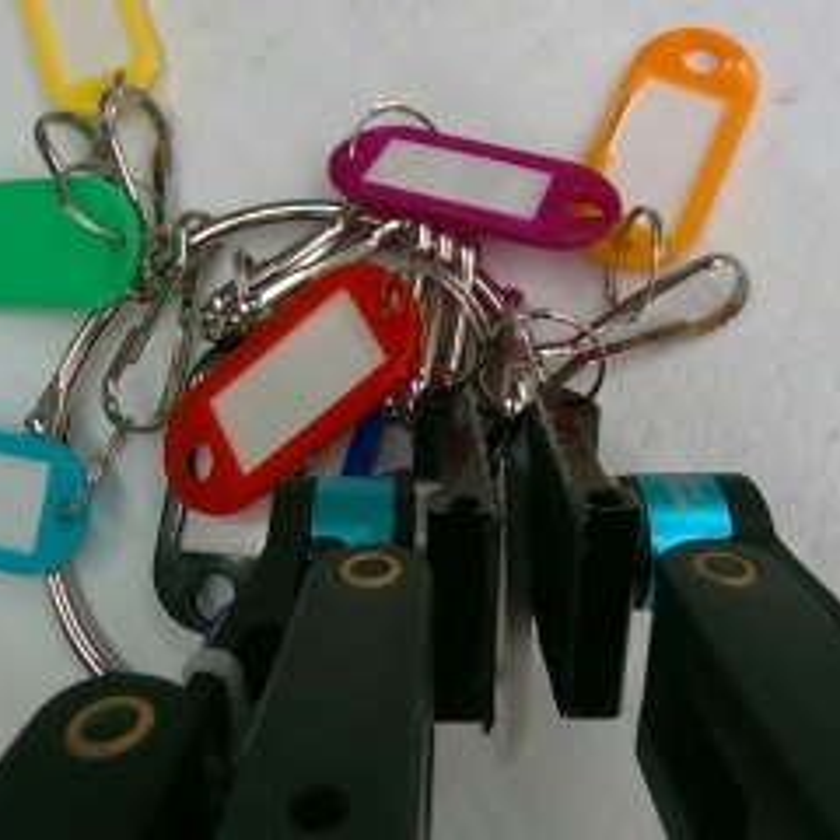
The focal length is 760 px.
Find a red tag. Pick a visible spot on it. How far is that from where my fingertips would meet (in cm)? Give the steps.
Where the fingertips would meet: at (479, 463), depth: about 11.2 cm
Red tag: at (320, 365), depth: about 11.9 cm
Forward = object depth - fingertip depth = 11.9 - 11.2 = 0.7 cm
Right of the fingertips: about -2.4 cm
Down from the fingertips: about -1.5 cm
Distance = sqrt(forward^2 + right^2 + down^2) = sqrt(0.7^2 + (-2.4)^2 + (-1.5)^2) = 2.9 cm
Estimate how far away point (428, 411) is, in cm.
10.1
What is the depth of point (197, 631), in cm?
11.9
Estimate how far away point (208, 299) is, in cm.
13.1
